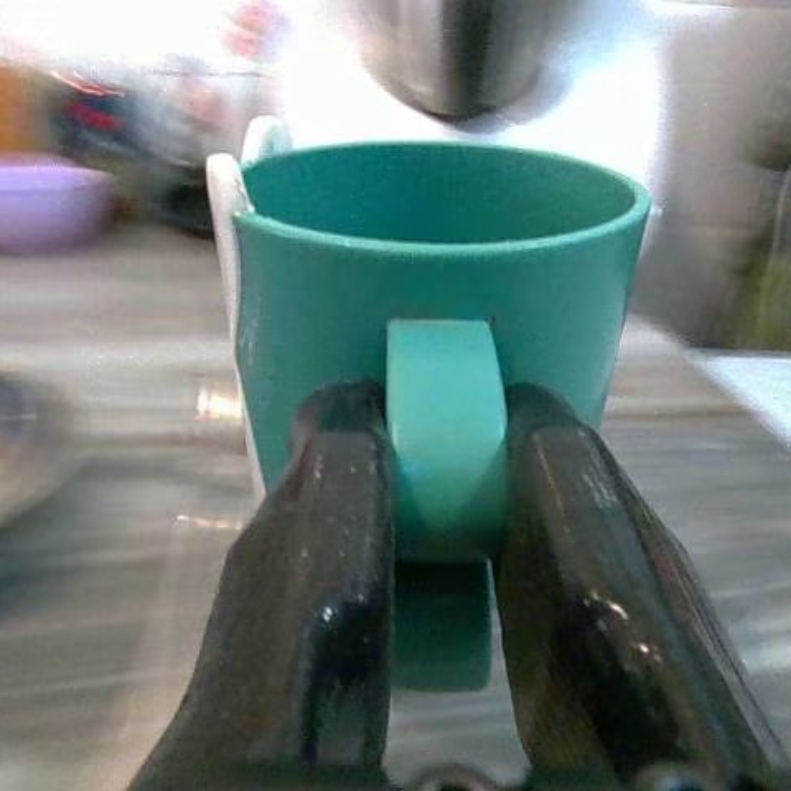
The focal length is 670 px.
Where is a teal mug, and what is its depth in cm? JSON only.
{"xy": [447, 272], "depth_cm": 9.1}
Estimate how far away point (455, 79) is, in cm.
50.0
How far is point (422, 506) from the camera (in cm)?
7.4
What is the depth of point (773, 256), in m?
0.684
